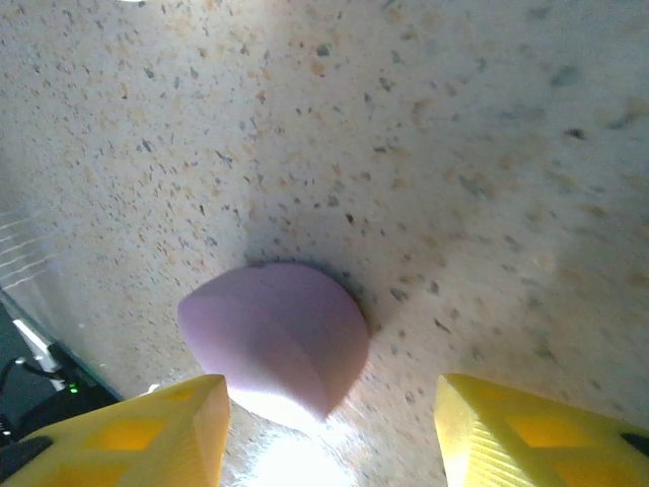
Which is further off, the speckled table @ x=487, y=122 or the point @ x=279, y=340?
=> The point @ x=279, y=340.
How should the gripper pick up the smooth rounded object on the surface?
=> Close the jaws gently around its sides and lift it slowly, as its smooth curves could slip.
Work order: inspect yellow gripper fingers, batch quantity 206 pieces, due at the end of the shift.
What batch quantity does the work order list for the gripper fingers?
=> The work order lists a batch quantity of 206 pieces.
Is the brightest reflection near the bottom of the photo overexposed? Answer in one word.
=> Yes
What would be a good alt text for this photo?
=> A smooth purple object with a pointed end lies on a speckled surface near two yellow gripper fingers.
